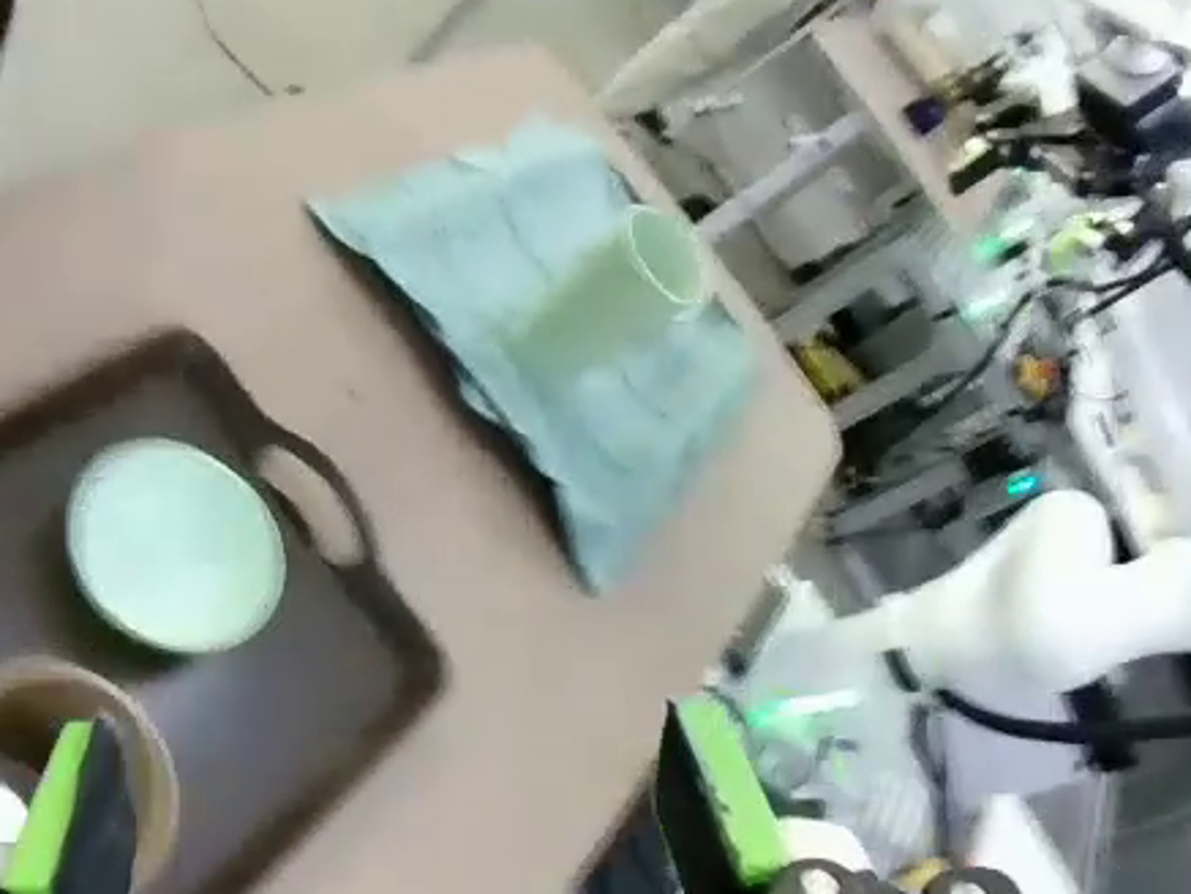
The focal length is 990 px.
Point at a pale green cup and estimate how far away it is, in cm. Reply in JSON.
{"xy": [639, 282], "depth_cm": 69.8}
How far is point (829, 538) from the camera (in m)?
2.692
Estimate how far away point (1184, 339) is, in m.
2.216
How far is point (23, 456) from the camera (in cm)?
53.0
